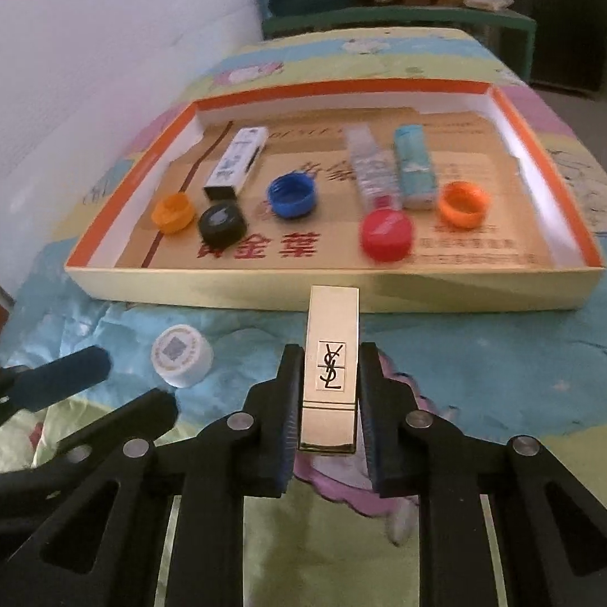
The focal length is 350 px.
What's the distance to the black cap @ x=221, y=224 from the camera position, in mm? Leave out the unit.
199
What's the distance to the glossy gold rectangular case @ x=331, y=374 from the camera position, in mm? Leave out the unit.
105
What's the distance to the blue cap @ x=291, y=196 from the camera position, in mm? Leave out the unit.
213
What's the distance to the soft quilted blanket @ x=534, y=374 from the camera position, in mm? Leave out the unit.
131
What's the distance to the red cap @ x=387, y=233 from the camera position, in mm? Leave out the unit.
178
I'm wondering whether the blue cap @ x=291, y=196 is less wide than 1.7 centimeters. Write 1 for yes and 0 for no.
0
